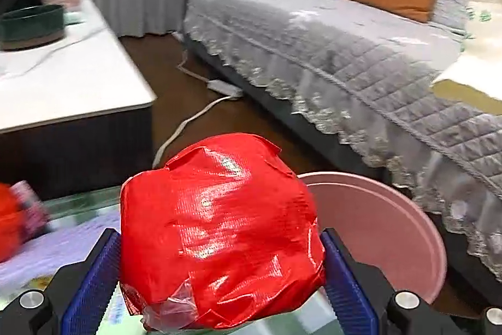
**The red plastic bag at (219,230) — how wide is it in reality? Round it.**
roughly 7 centimeters

